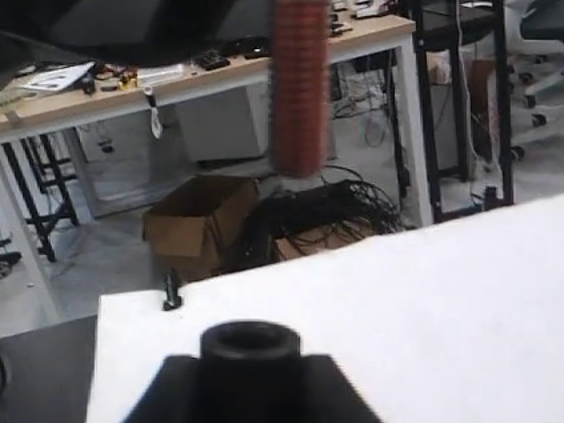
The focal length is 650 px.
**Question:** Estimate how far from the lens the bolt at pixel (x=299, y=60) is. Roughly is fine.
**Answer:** 10 centimetres

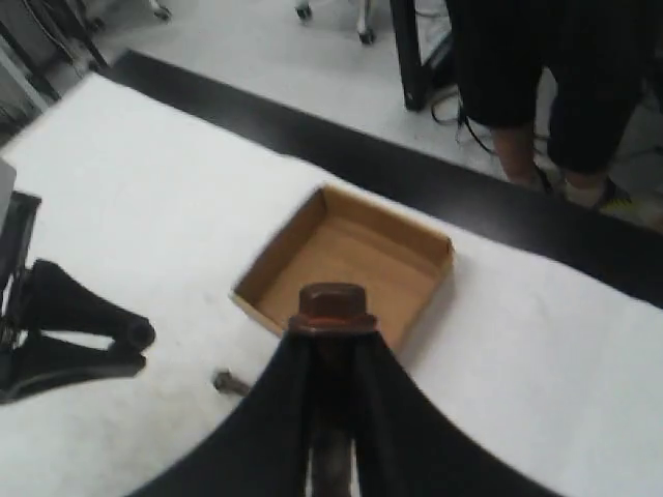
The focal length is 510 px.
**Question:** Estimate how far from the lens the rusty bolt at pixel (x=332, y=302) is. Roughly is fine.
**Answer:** 11 centimetres

